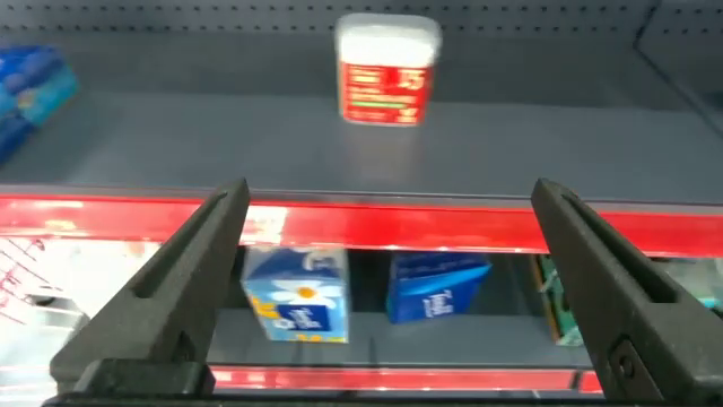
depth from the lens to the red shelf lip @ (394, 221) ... 29.9 centimetres.
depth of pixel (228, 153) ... 33.5 centimetres.
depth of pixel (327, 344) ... 63.9 centimetres.
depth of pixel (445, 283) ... 58.0 centimetres.
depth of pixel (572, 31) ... 48.9 centimetres.
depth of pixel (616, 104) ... 39.6 centimetres.
